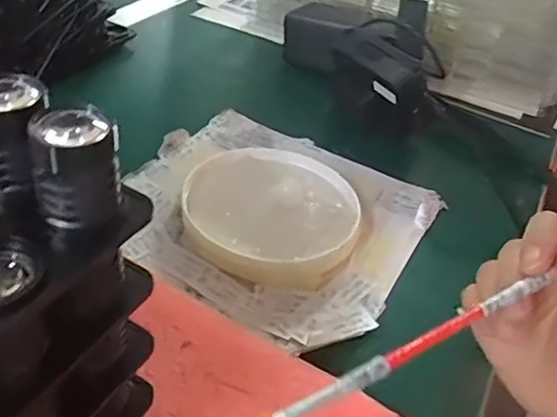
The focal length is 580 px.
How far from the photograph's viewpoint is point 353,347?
0.335 metres

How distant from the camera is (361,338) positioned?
34.1 cm

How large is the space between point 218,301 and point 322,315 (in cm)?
6.2

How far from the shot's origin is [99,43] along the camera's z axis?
57.1 centimetres

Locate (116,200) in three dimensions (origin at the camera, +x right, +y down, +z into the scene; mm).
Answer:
(-49, -2, 175)

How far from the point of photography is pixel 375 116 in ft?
1.588

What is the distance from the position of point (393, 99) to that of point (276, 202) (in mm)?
138

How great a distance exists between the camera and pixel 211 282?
1.176 ft

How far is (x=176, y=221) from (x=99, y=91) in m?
0.289

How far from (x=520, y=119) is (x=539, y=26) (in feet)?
0.291

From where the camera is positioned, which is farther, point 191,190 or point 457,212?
point 457,212

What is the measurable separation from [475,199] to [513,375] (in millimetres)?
160

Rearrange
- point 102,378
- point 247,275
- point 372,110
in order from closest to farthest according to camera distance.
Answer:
point 102,378 → point 247,275 → point 372,110

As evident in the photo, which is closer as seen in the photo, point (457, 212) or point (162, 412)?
point (162, 412)

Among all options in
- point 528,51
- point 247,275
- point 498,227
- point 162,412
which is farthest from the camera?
point 528,51

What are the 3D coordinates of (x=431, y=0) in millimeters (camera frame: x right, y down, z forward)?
(148, -201, 562)

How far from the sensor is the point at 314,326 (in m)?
0.343

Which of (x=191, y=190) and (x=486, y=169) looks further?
(x=486, y=169)

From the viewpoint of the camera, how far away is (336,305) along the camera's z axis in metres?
0.360

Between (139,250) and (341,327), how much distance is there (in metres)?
0.133

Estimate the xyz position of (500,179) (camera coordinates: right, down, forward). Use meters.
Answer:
(0.180, -0.024, 0.484)

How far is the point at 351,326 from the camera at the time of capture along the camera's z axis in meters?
0.345

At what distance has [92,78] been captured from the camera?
60.3 cm
